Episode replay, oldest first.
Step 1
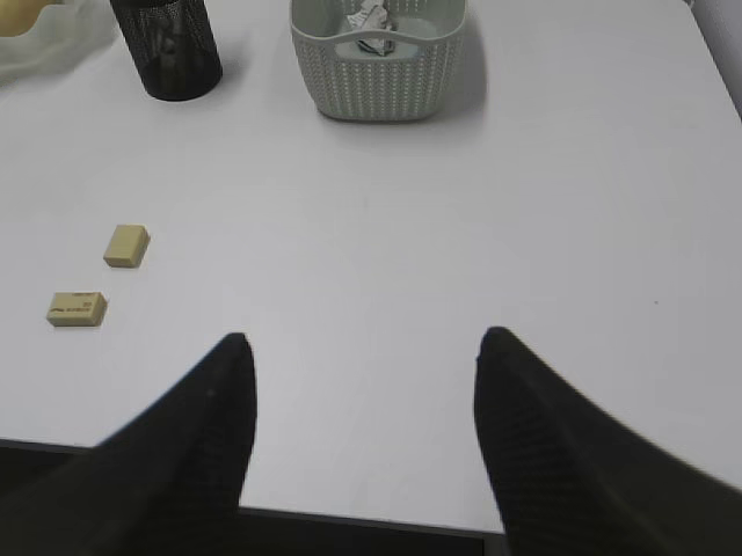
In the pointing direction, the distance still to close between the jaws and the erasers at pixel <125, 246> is 292 mm.
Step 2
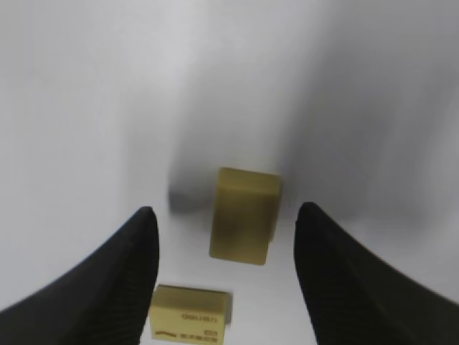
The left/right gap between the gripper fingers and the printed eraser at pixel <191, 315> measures 15 mm left.
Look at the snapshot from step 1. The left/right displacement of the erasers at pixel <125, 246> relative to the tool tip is 173 mm left.
